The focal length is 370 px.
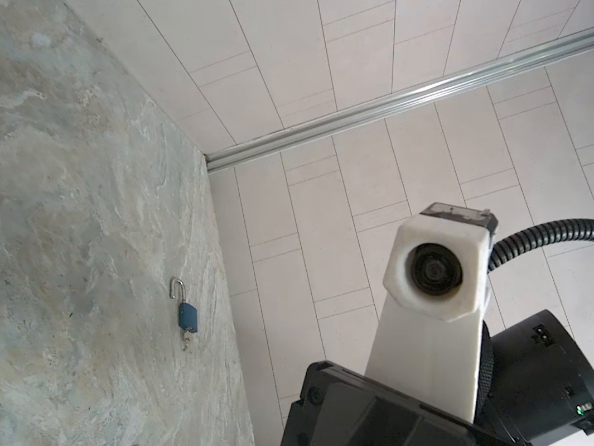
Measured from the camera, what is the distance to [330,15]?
676 mm

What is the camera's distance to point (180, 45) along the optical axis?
2.205 feet

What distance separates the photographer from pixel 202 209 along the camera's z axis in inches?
31.11

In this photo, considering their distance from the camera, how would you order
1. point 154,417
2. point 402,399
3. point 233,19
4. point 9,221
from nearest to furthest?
point 402,399 → point 9,221 → point 154,417 → point 233,19

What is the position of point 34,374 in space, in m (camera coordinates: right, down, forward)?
(-0.220, 0.120, 0.315)

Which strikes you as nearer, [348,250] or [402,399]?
[402,399]

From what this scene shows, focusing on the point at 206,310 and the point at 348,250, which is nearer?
the point at 206,310

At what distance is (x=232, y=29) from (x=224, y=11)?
0.108 ft

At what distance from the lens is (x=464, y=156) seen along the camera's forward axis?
0.854 metres

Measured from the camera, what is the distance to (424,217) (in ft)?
0.479

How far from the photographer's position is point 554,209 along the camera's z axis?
78.1 cm

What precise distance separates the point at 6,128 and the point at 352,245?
25.11 inches

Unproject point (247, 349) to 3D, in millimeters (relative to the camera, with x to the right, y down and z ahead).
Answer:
(-113, 273, 838)

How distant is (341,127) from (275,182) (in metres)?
0.201

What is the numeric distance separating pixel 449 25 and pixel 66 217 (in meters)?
0.722

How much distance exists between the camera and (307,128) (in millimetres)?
932

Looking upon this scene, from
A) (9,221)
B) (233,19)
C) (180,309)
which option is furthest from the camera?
(233,19)

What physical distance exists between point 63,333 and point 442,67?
84.7 cm

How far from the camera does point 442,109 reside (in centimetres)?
89.2

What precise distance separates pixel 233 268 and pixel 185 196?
0.762 ft

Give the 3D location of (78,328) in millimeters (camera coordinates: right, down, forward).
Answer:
(-217, 100, 376)

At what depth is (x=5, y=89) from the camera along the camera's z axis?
1.272ft

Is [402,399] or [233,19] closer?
[402,399]
